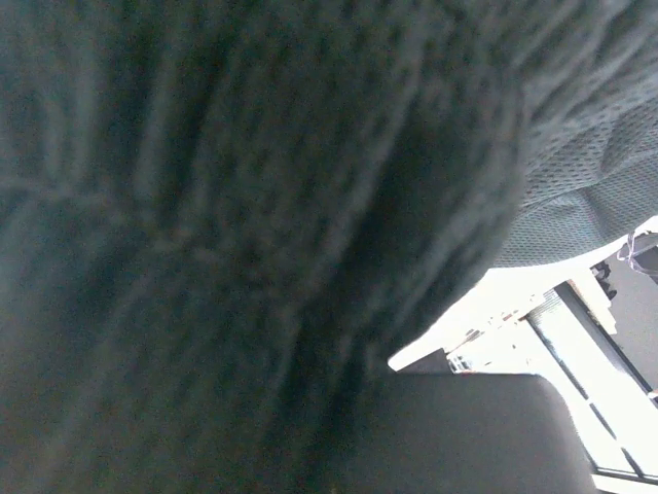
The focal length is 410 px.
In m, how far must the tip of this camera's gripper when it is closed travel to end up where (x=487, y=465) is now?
0.121

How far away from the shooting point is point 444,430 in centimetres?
3.1

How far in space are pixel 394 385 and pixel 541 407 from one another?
1.2cm

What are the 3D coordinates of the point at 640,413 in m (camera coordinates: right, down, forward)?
(2.168, 1.131, 2.786)

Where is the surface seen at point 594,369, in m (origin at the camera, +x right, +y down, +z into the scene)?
(1.971, 0.883, 2.963)

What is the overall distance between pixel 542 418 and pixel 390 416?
1.2 cm

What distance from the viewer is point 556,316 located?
10.857 ft

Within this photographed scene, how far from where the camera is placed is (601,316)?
11.754 ft

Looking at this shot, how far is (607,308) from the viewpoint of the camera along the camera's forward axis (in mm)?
3585

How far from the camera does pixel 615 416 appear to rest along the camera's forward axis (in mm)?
2809

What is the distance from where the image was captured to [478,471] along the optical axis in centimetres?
2.9

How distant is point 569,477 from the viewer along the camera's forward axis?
2.9 centimetres

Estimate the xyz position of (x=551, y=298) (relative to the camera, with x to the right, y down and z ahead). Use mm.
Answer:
(1909, 413, 3440)

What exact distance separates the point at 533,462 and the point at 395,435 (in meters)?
0.010

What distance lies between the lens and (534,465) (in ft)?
0.097

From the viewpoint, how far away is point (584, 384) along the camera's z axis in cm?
294.3
